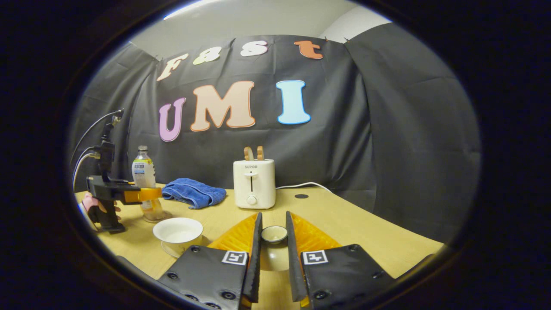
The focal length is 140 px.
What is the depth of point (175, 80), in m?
0.651
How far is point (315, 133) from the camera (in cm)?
65.2
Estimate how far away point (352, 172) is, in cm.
62.8
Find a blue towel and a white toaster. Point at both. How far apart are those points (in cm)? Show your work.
Blue towel: at (184, 190), depth ≈ 42.4 cm
White toaster: at (253, 171), depth ≈ 42.0 cm
Offset across the image ≈ 28.8 cm
Depth offset = 42.4 - 42.0 = 0.4 cm
Total distance = √(offset across the image² + depth offset²) = √(28.8² + 0.4²) = 28.8 cm
